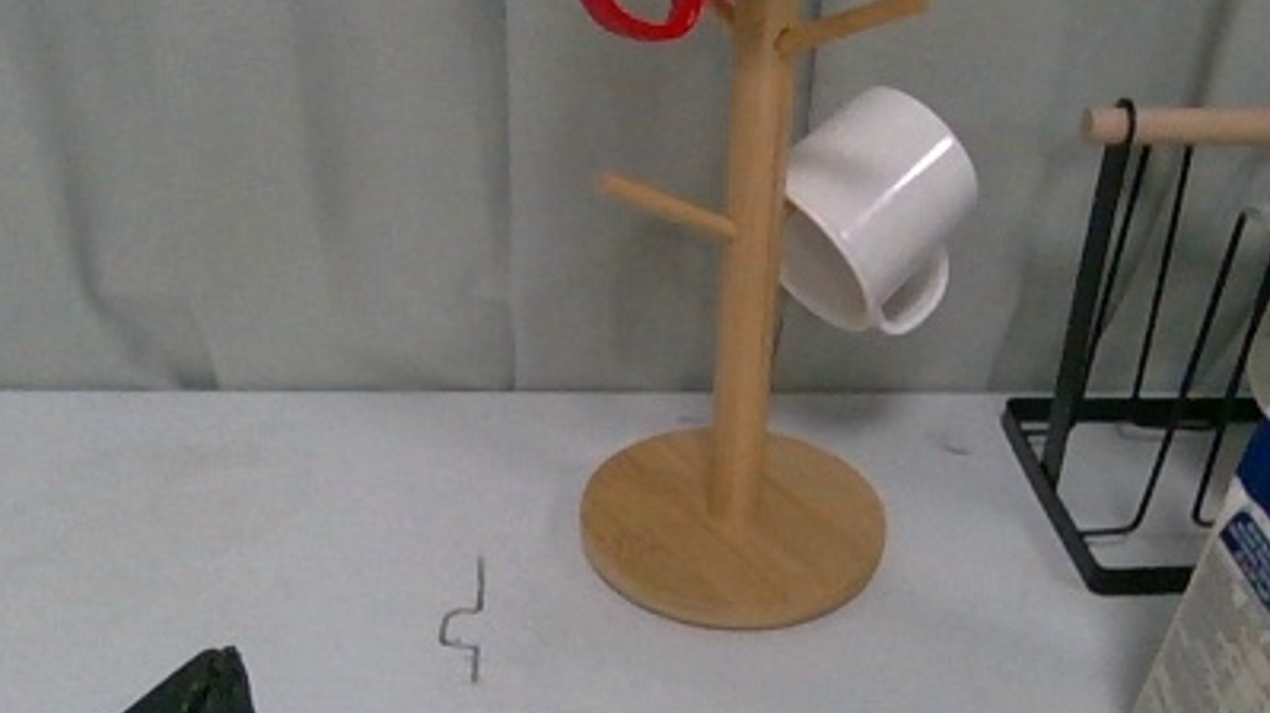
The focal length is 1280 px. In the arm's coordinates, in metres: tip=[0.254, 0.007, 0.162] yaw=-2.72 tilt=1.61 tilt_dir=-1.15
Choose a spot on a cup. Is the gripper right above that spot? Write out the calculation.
Cup: at (880, 176)
Going straight down, the gripper lands: below the picture
Gap right in the picture ≈ 0.086 m
Gap up in the picture ≈ 0.363 m
Picture right, in the arm's axes = (cos(yaw), sin(yaw)) = (cos(-2.72), sin(-2.72)) = (-0.912, -0.409)
Picture up, in the arm's axes = (-sin(yaw), cos(yaw)) = (0.409, -0.912)
Move = gap right × picture right + gap up × picture up = 0.086 × (-0.912, -0.409) + 0.363 × (0.409, -0.912) = (0.070, -0.366) m
Target = tip + move = (0.254, 0.007) + (0.070, -0.366) = (0.324, -0.359) m
Length of the move = √(0.070² + (-0.366)²) = 0.373 m
Lined up (within 0.02 m)? 0.373 ≥ 0.02, so no
